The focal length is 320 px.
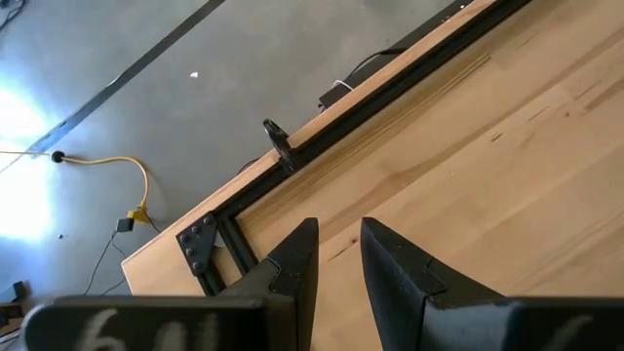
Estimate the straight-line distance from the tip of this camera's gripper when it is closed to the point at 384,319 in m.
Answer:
0.03

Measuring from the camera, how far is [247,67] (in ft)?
4.95

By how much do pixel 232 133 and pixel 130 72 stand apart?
30.43 inches

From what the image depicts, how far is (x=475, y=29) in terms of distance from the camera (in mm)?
376

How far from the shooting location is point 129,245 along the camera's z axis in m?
1.50

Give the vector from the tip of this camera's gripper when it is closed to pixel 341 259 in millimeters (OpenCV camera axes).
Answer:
(23, 78, 267)

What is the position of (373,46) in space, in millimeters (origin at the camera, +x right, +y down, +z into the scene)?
(257, -569, 1354)

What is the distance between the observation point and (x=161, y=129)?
1.58 m

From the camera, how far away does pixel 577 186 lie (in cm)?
32.4

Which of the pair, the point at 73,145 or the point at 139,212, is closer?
the point at 139,212

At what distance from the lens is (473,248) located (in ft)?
1.12

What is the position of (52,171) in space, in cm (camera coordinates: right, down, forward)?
(-146.5, -4.1, 174.4)

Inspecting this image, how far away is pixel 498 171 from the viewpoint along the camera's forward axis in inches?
13.69

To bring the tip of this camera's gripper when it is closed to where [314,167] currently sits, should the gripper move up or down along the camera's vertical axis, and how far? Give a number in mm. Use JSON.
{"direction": "up", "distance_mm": 33}

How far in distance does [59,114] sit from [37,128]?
17.6 centimetres

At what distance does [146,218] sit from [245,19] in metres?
1.08

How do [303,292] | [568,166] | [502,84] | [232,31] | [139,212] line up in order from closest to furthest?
[303,292] < [568,166] < [502,84] < [139,212] < [232,31]

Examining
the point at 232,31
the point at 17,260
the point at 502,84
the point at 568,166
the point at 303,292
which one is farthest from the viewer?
the point at 17,260

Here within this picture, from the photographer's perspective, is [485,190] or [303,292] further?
[485,190]

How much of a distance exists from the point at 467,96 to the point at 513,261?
19.2 centimetres

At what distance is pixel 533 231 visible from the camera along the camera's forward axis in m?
0.33

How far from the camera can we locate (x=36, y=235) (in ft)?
5.53

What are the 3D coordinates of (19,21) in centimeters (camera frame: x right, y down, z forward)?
(-192.6, -102.5, 205.2)

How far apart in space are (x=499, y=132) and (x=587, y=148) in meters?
0.09

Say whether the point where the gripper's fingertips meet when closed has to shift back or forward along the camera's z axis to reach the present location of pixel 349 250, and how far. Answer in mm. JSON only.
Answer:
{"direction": "forward", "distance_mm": 266}

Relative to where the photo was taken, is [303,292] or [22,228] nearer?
[303,292]

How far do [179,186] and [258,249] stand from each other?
1.22 meters
